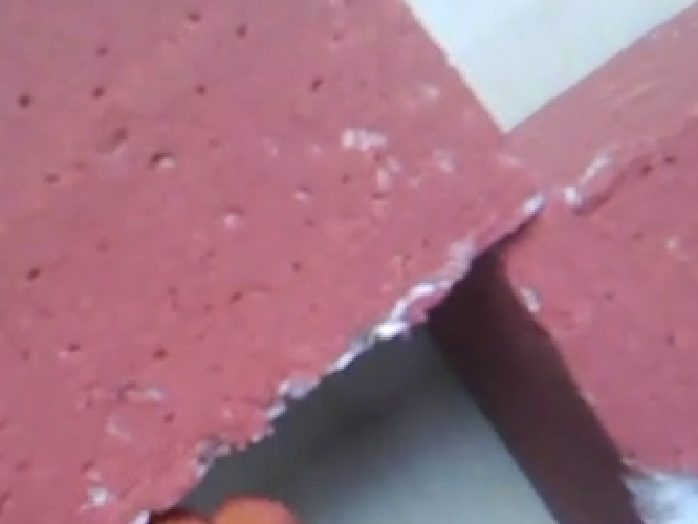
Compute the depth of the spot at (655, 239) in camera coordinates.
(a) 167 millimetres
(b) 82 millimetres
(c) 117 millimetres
c
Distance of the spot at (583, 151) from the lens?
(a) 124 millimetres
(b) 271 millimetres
a
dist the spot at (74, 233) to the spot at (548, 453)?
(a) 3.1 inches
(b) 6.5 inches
a
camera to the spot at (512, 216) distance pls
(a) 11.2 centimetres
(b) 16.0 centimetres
a
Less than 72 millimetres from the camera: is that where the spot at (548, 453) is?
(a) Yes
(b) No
b
